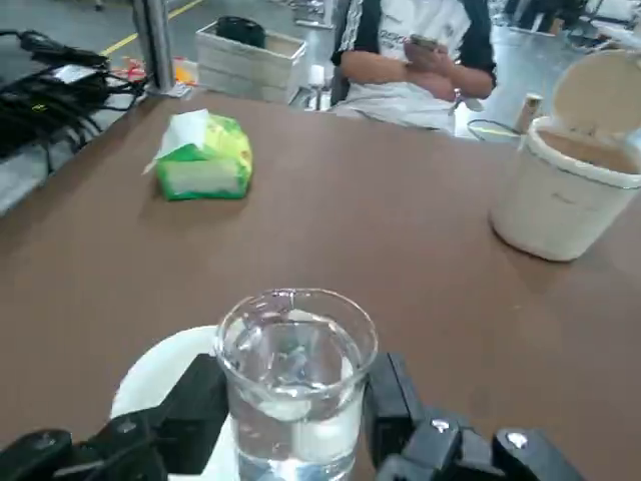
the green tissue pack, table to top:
7.5 centimeters
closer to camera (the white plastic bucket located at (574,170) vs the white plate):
the white plate
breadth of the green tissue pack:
12.6 centimeters
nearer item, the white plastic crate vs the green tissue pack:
the green tissue pack
